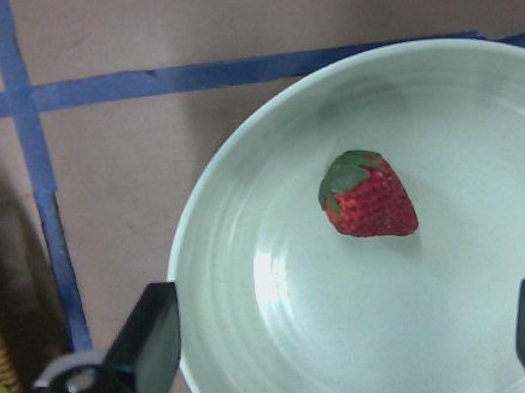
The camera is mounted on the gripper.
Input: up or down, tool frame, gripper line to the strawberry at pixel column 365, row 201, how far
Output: 1.5 cm up
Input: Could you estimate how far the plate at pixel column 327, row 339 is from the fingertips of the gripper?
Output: Approximately 8.9 cm
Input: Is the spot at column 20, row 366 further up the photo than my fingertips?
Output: No
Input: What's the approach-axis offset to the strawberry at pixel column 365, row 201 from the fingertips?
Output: Approximately 4.3 cm
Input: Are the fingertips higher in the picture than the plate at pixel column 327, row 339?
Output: Yes
